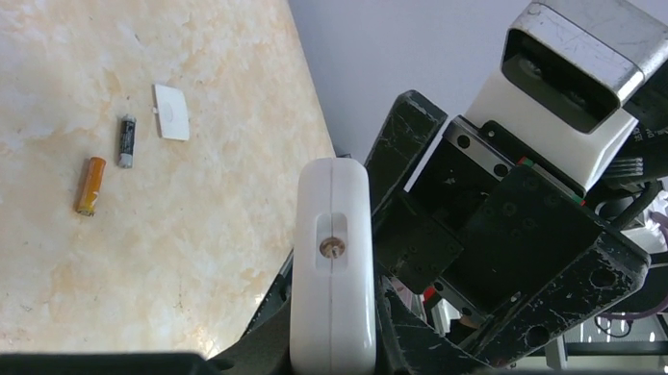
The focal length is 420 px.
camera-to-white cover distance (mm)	386
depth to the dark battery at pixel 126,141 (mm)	329
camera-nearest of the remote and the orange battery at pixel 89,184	remote
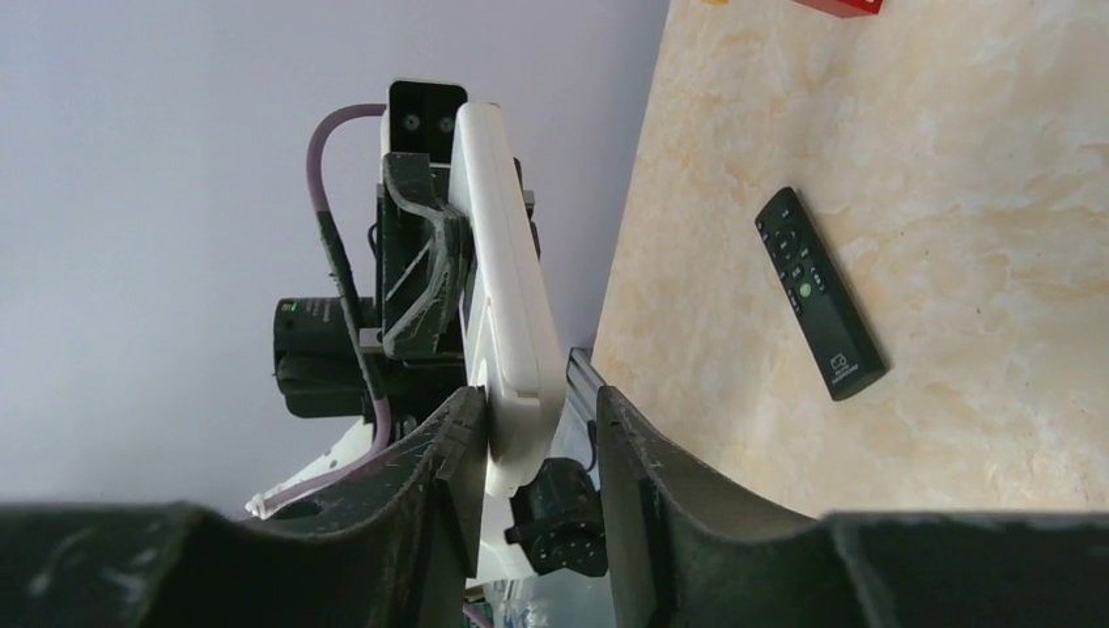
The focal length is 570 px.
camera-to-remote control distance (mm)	358
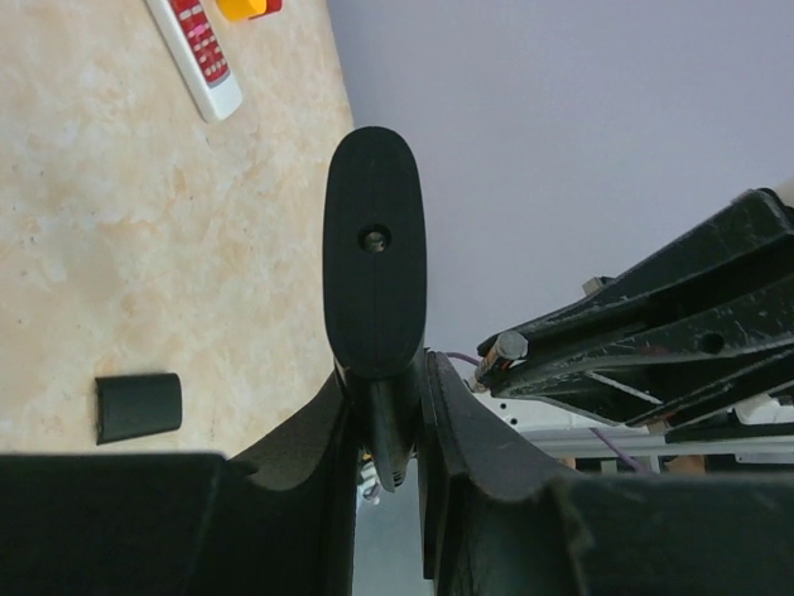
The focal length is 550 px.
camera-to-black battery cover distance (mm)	342
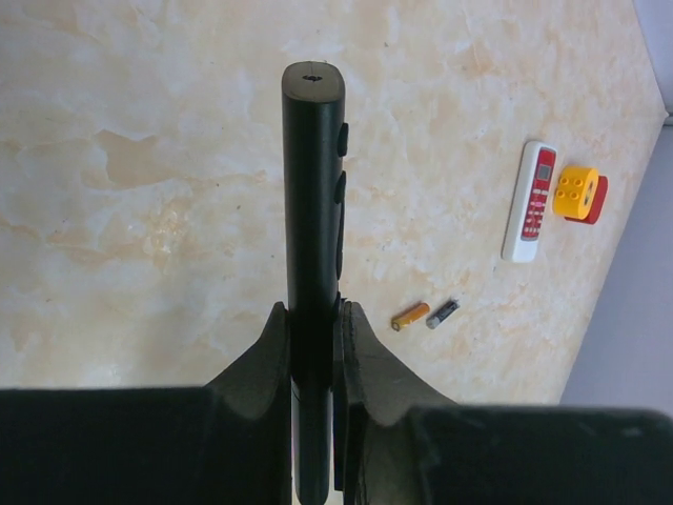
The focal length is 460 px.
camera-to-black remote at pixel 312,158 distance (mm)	97
